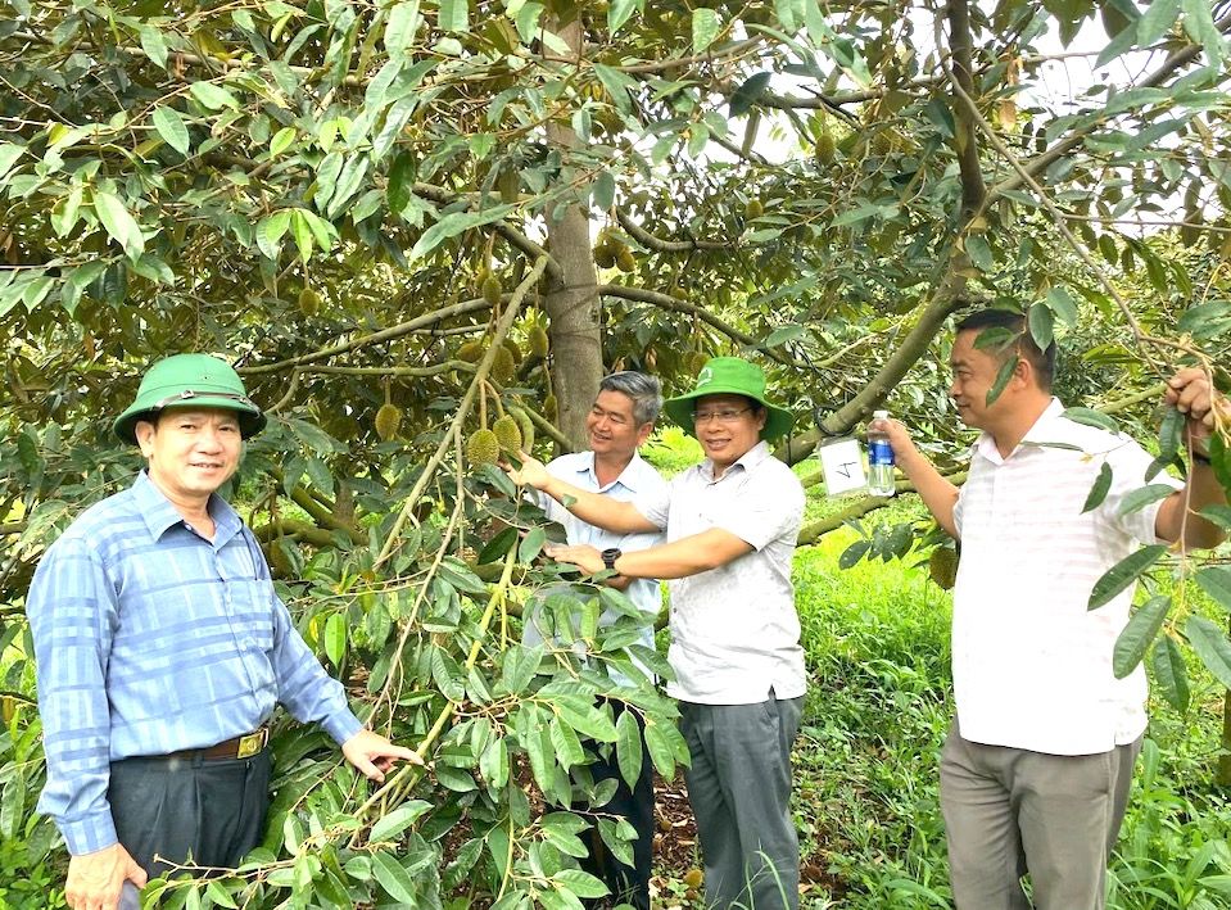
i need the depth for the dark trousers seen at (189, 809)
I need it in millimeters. Its depth is about 2738 mm.
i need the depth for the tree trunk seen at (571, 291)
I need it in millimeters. Its depth is about 4116 mm.
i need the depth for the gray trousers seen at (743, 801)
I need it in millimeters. Its depth is about 3401 mm.
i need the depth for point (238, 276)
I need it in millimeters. Its depth is about 4154 mm.
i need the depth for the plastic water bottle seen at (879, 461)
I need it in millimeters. Its depth is about 3369 mm.
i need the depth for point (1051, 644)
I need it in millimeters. Its depth is about 3034 mm.
